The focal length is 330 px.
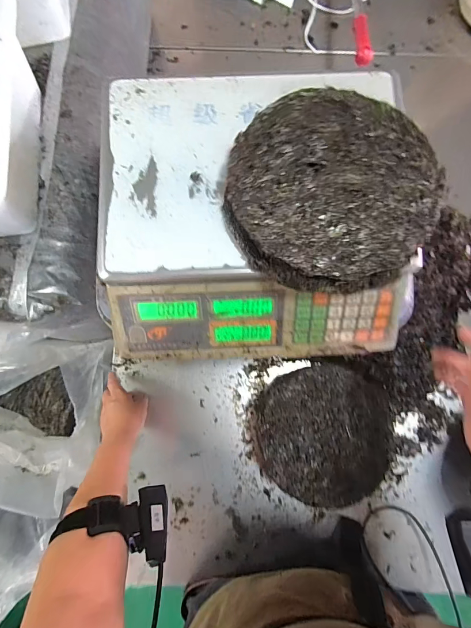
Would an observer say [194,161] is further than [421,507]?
No

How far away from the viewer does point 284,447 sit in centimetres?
49.1

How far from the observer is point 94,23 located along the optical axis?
523 millimetres

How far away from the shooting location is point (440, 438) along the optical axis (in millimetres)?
553

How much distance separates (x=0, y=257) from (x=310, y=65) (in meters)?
0.71

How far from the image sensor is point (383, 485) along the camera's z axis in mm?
544

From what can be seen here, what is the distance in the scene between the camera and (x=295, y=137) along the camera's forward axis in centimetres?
32.6

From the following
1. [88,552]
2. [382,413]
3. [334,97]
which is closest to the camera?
[88,552]

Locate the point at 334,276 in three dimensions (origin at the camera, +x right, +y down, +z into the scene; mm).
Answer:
(90, -34, 302)

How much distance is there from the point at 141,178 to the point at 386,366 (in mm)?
464

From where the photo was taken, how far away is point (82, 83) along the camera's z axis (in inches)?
19.51

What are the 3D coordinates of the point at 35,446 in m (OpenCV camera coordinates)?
(-0.429, 0.285, 0.712)

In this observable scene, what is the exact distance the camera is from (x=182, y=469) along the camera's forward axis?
54.3 centimetres

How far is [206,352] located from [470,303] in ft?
1.62

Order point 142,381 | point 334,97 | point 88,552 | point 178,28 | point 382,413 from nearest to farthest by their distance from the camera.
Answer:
point 88,552 → point 334,97 → point 382,413 → point 142,381 → point 178,28

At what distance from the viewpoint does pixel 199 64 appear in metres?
0.70

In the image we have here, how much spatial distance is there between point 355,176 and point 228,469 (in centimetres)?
46.4

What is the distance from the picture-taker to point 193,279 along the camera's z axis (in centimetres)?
34.3

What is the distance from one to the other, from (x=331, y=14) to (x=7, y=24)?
2.162ft

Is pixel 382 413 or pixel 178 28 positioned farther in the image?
pixel 178 28

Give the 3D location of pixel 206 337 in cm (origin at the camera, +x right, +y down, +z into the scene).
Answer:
(-3.3, 2.8, 38.7)

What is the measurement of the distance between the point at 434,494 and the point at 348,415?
0.21 metres

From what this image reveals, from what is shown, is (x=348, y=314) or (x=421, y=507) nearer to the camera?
(x=348, y=314)
